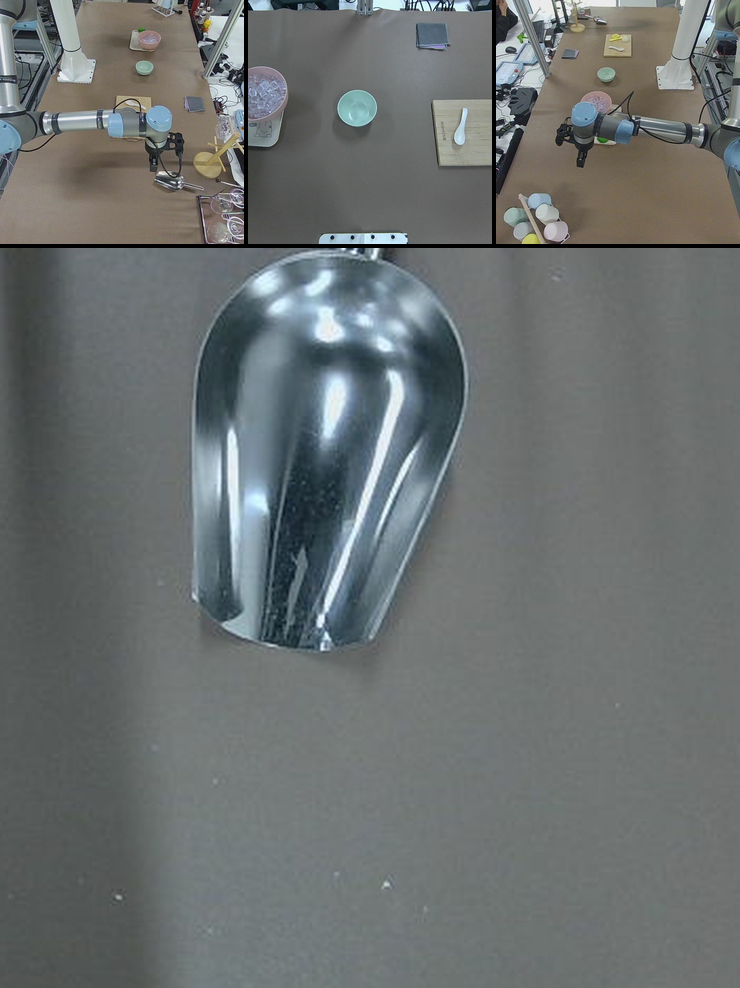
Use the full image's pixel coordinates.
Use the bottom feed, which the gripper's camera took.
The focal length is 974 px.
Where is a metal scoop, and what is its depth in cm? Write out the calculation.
Pixel: (331, 479)
Edge pixels: (212, 325), (458, 334)
Apparent size = √((458 − 212)² + (334 − 325)²) = 246 px
True size ≈ 8.7 cm
Distance from the camera = focal length × true size ÷ apparent size = 974 × 8.7 ÷ 246 = 34.4 cm
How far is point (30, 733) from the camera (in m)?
0.381
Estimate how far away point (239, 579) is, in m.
0.360
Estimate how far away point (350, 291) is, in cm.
34.2
